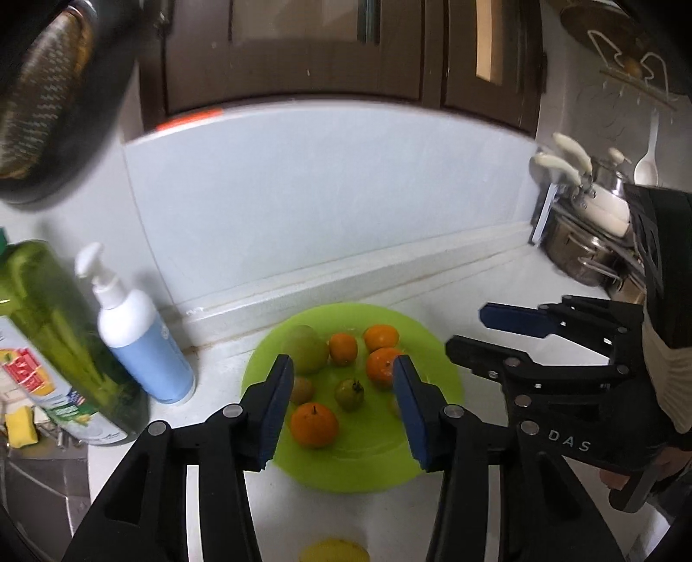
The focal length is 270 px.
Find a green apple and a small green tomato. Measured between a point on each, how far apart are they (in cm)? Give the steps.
Green apple: at (305, 348), depth ≈ 24.8 cm
Small green tomato: at (349, 394), depth ≈ 23.1 cm
Gap in the image plane ≈ 5.7 cm
Depth gap = 24.8 - 23.1 = 1.7 cm
Total distance = sqrt(gap in the image plane^2 + depth gap^2) = sqrt(5.7^2 + 1.7^2) = 5.9 cm
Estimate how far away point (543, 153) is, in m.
0.356
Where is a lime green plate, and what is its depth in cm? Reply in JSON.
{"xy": [372, 463], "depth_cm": 19.2}
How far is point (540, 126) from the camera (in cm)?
41.4
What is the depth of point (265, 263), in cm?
29.1
